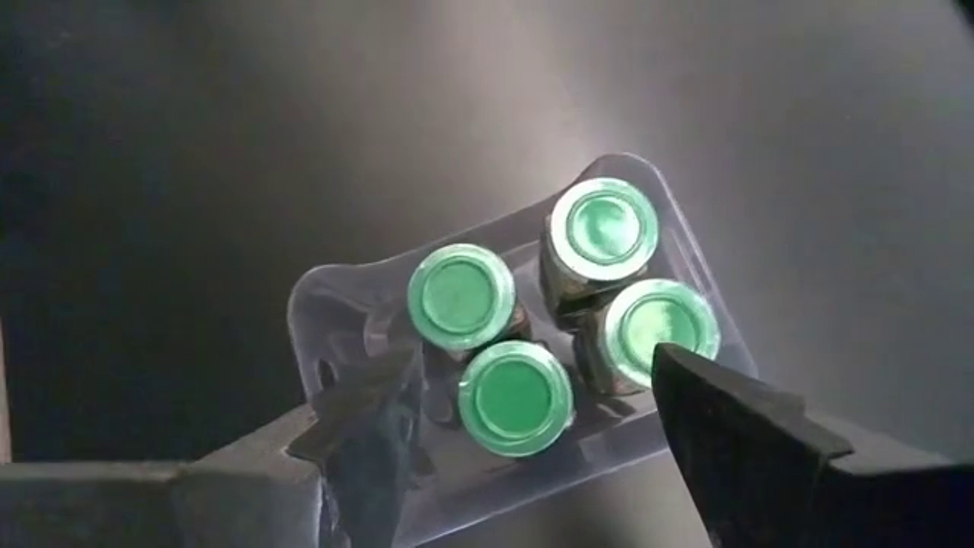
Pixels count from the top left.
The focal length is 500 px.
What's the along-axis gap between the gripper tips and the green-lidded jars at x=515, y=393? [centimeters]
7 centimeters.
